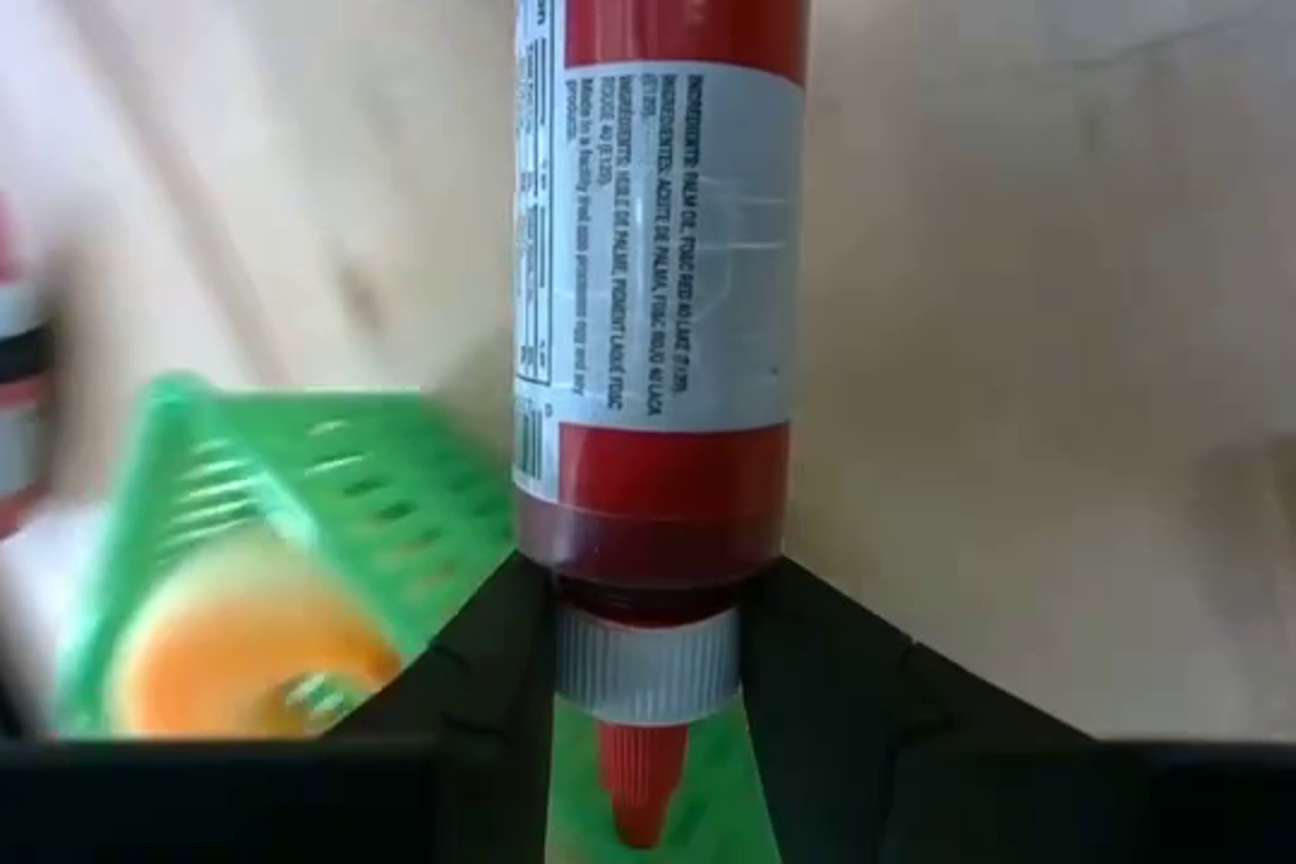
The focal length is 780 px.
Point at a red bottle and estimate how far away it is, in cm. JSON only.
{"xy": [661, 80], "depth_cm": 7.5}
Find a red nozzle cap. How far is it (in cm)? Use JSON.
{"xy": [639, 752], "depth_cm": 9.6}
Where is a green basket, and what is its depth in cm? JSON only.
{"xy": [342, 466], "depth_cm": 14.7}
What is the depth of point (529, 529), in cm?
9.2
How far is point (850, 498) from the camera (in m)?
0.133
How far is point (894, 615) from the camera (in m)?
0.135
